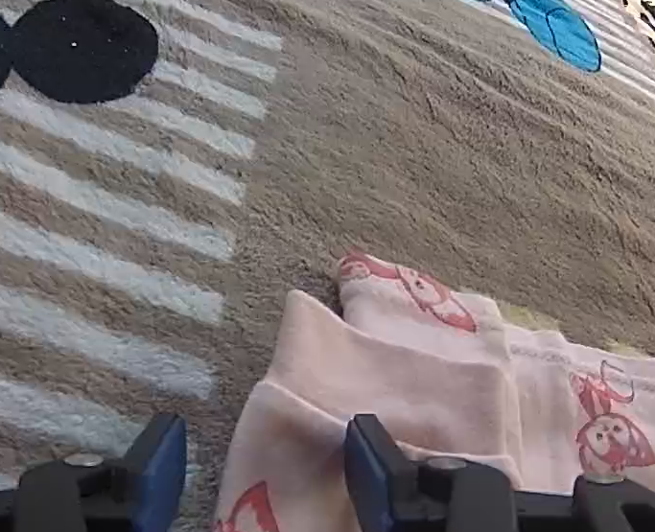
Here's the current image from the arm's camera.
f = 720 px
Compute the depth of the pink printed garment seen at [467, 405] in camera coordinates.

18.2cm.

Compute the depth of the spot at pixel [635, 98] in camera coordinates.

45.0cm.

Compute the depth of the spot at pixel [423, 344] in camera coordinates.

20.2cm.

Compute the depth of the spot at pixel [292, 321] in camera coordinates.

17.3cm.

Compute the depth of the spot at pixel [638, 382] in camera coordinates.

24.9cm.

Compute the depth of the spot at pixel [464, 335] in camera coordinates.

21.4cm.

